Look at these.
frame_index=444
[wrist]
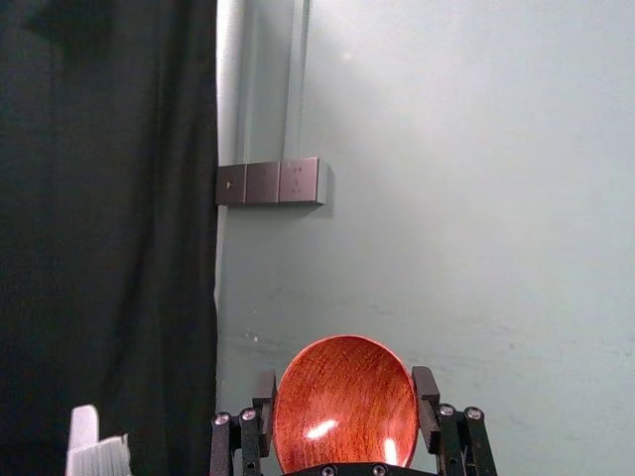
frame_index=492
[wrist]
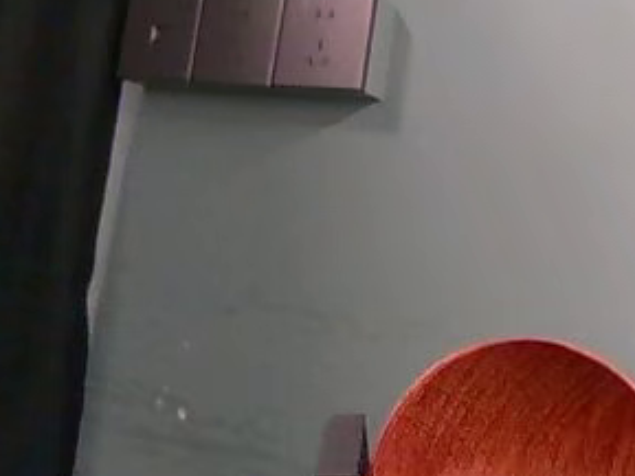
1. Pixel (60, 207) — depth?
32.6 inches.
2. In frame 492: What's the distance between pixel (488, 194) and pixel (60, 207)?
15.5 inches.
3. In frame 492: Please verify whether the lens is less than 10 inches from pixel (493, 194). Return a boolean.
False
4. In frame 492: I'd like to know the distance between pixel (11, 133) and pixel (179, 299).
8.1 inches.
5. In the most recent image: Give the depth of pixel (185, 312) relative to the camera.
32.2 inches.
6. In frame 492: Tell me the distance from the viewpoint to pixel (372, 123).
28.7 inches.
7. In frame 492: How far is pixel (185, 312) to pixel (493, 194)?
12.1 inches.
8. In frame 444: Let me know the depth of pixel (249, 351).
33.6 inches.
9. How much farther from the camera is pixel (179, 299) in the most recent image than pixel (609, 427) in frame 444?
11.0 inches.
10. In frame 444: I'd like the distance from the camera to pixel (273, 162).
31.1 inches.
